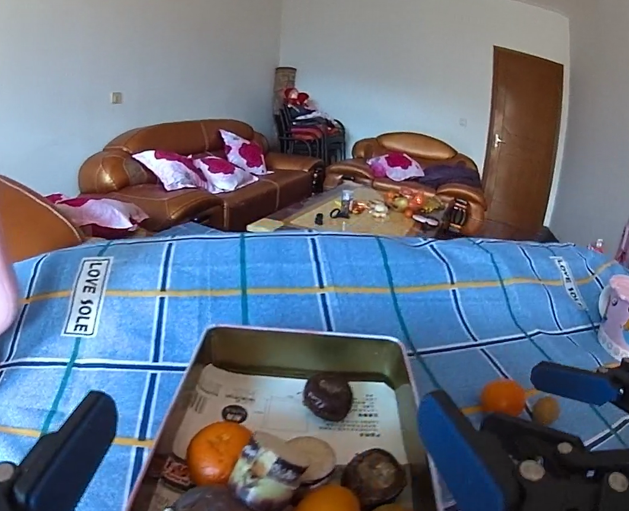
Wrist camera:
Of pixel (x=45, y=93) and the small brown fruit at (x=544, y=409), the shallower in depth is the small brown fruit at (x=544, y=409).
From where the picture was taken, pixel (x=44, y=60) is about 1551 mm away.
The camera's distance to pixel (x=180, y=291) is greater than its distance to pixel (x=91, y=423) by 251 mm.
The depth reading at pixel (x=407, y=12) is 3457 mm.
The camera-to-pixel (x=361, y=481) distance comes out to 173 mm.
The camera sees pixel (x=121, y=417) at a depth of 212 mm.
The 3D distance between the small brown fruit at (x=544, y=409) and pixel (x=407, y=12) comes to 4490 mm.
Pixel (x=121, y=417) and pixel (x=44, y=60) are 2436 mm apart.
